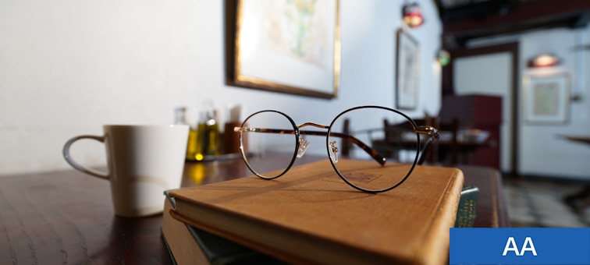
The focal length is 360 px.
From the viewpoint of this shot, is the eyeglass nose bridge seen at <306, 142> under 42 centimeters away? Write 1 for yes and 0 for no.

1

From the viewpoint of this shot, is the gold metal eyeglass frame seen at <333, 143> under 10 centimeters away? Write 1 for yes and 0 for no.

0

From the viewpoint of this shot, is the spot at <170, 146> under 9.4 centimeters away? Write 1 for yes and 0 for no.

0

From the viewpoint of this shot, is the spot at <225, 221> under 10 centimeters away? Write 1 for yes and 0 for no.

0

